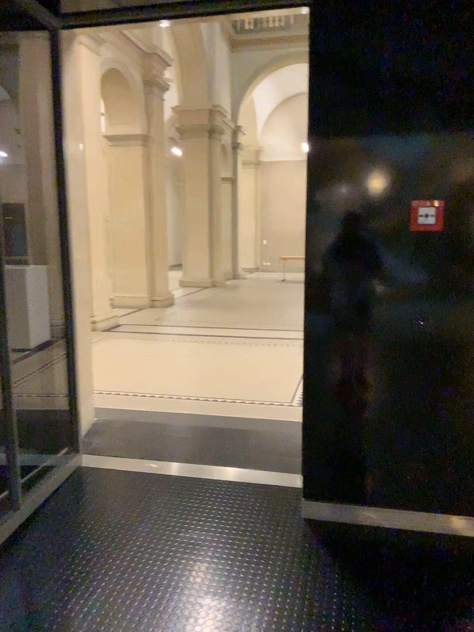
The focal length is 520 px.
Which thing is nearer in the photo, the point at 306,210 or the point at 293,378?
the point at 306,210

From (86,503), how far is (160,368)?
2260mm

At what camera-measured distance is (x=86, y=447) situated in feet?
11.1

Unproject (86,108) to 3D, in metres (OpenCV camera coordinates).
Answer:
(-1.03, -1.39, 3.56)

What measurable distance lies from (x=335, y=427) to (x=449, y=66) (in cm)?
165

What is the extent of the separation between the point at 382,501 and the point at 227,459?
1028mm

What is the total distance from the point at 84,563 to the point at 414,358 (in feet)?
5.63

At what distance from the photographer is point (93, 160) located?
3.70 metres

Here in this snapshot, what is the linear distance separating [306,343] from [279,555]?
0.95 m

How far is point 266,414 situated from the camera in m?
4.05

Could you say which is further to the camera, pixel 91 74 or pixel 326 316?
pixel 91 74

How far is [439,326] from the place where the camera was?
2322 millimetres

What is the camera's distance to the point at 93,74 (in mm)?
3609

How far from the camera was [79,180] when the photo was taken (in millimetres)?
3562

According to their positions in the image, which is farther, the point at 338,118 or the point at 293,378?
the point at 293,378

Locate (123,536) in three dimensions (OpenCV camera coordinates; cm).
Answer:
(-54, 104, 246)

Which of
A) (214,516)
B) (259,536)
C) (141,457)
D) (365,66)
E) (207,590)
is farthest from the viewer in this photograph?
(141,457)

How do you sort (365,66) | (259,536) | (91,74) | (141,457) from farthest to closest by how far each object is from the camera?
(91,74), (141,457), (259,536), (365,66)

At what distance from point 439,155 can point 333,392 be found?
1.14 meters

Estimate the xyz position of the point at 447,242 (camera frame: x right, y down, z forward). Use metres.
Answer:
(0.90, -0.31, 2.26)

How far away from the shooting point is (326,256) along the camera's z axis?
7.81 feet

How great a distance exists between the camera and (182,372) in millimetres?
4852

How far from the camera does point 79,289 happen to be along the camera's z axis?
363 centimetres
